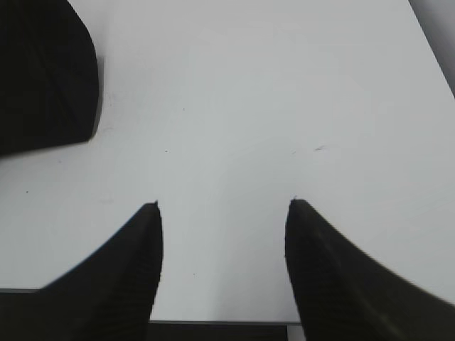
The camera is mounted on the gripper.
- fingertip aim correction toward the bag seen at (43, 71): 16.9 cm to the left and 0.9 cm up
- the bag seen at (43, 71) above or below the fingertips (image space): above
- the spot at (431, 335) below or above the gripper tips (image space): below
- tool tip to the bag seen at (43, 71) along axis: 24.5 cm
